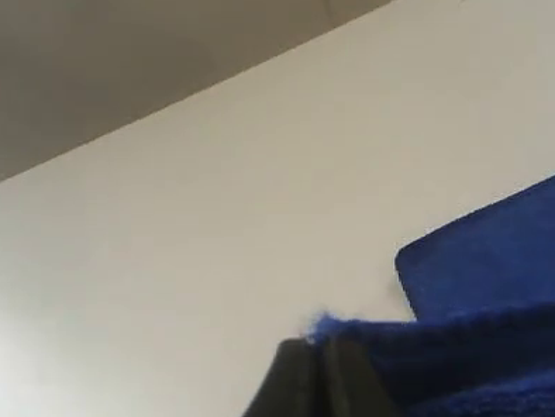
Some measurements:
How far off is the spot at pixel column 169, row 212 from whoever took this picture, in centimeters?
57.7 cm
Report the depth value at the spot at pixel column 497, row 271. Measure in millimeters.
435 mm
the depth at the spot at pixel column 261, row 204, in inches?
21.6 in
